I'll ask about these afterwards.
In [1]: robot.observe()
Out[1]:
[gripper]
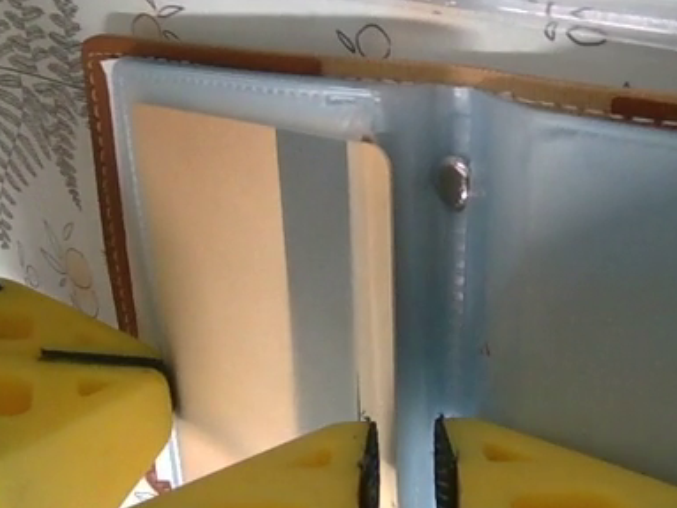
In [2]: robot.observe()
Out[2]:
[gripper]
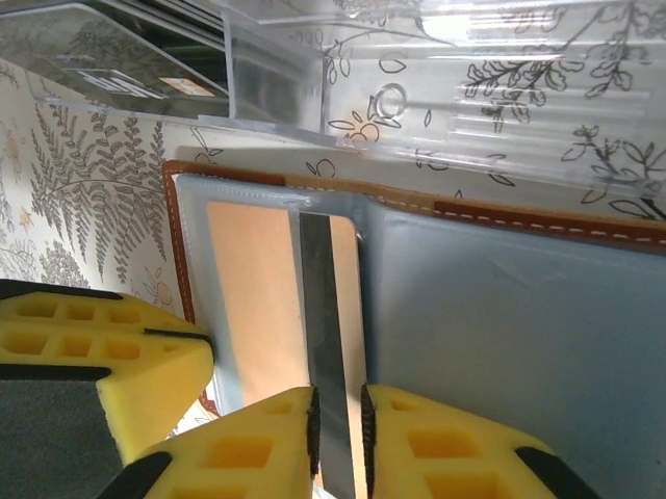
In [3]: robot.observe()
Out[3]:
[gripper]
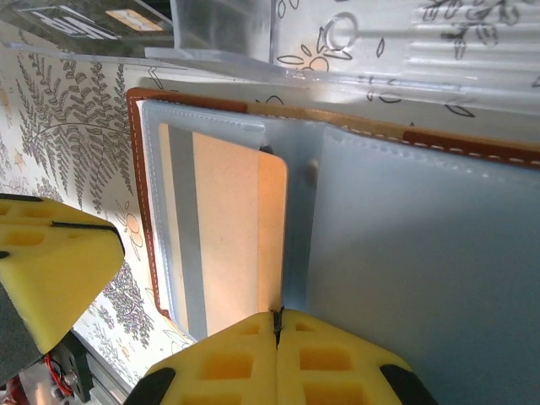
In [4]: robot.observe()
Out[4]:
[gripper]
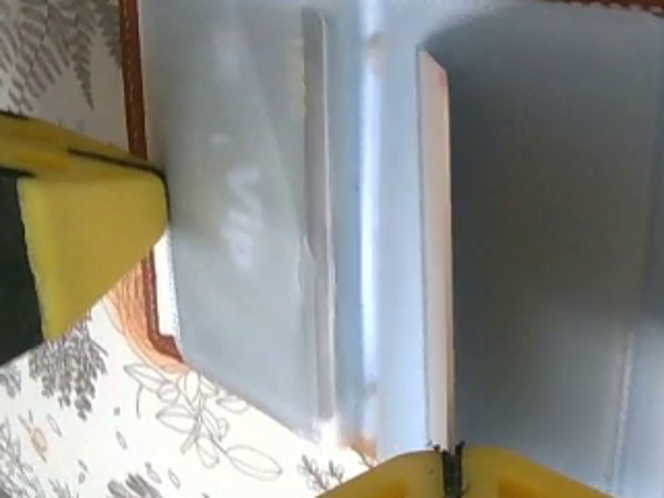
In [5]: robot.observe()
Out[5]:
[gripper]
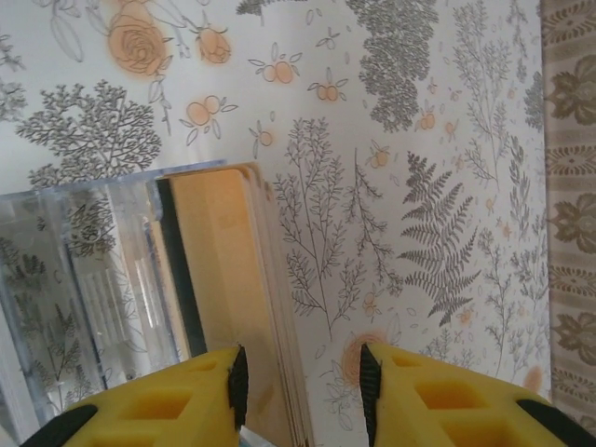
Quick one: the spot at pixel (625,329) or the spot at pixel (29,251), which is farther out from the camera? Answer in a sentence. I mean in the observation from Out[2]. Measured from the camera, the farther of the spot at pixel (29,251) and the spot at pixel (625,329) is the spot at pixel (29,251).
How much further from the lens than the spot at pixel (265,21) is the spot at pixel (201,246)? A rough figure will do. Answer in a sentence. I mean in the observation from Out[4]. Along the optical axis, the spot at pixel (201,246) lies beyond the spot at pixel (265,21) by 33 millimeters.
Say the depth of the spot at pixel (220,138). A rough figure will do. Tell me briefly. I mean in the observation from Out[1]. The spot at pixel (220,138) sits 104 millimeters from the camera.
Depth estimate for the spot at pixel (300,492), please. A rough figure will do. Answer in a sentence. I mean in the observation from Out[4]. In camera coordinates, the spot at pixel (300,492) has a depth of 206 millimeters.
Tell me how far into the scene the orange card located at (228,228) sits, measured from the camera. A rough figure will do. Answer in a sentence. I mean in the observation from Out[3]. The estimated depth of the orange card located at (228,228) from the camera is 95 millimeters.
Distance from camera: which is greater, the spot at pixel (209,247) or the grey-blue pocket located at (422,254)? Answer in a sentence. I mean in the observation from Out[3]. Of the spot at pixel (209,247) and the grey-blue pocket located at (422,254), the one sitting further away is the spot at pixel (209,247).
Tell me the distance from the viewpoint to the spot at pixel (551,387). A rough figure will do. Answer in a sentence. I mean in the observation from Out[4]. The spot at pixel (551,387) has a depth from the camera of 129 millimeters.
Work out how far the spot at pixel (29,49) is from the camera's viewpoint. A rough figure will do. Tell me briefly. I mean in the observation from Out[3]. The depth of the spot at pixel (29,49) is 175 millimeters.
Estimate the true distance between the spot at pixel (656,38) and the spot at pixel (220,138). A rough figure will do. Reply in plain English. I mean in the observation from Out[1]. Straight-line distance, the spot at pixel (656,38) to the spot at pixel (220,138): 62 millimeters.
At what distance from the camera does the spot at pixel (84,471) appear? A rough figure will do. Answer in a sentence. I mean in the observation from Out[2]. The spot at pixel (84,471) lies at roughly 110 millimeters from the camera.
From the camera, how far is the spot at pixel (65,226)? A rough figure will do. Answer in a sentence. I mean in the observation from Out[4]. The spot at pixel (65,226) has a depth from the camera of 169 millimeters.
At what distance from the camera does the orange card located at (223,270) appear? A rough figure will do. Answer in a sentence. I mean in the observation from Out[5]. The depth of the orange card located at (223,270) is 105 millimeters.
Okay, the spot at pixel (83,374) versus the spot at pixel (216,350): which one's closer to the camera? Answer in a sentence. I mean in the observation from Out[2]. Between the spot at pixel (83,374) and the spot at pixel (216,350), the one closer to the camera is the spot at pixel (83,374).
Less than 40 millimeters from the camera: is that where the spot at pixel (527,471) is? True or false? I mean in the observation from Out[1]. false
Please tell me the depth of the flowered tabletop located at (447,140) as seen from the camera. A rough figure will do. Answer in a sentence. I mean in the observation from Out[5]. The range from the camera to the flowered tabletop located at (447,140) is 303 millimeters.
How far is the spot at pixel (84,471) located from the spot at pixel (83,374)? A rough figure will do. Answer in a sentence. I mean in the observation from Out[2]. Measured point to point, the spot at pixel (84,471) and the spot at pixel (83,374) are 29 millimeters apart.
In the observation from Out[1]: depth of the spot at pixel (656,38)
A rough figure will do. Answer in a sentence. The camera sees the spot at pixel (656,38) at a depth of 71 millimeters.
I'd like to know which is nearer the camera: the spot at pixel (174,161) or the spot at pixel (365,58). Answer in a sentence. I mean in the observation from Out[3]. Looking at the spot at pixel (174,161) and the spot at pixel (365,58), what sits nearer the lens is the spot at pixel (365,58).
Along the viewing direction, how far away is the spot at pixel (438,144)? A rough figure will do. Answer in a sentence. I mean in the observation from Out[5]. The spot at pixel (438,144) has a depth from the camera of 298 millimeters.
